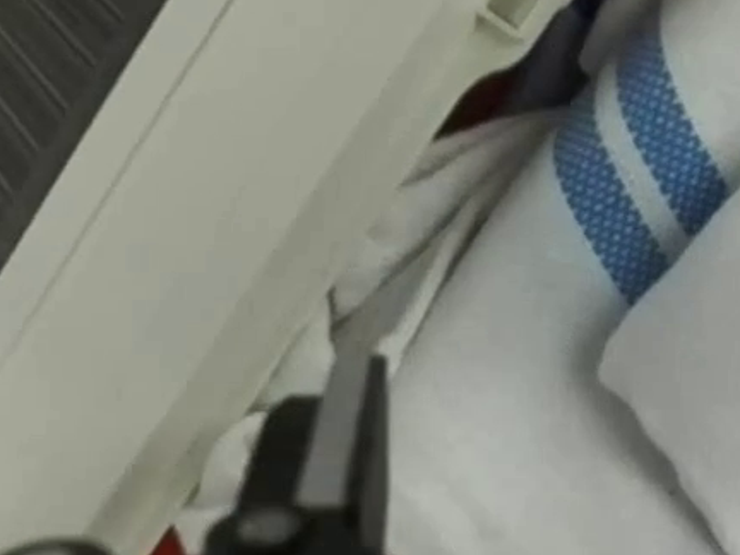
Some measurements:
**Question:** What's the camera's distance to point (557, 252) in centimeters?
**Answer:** roughly 21.1cm

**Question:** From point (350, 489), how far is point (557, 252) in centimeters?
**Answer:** roughly 9.6cm

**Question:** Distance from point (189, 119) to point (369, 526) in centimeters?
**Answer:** roughly 13.6cm

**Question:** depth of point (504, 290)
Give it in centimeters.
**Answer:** roughly 21.7cm

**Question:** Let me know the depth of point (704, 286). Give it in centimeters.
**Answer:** roughly 19.2cm

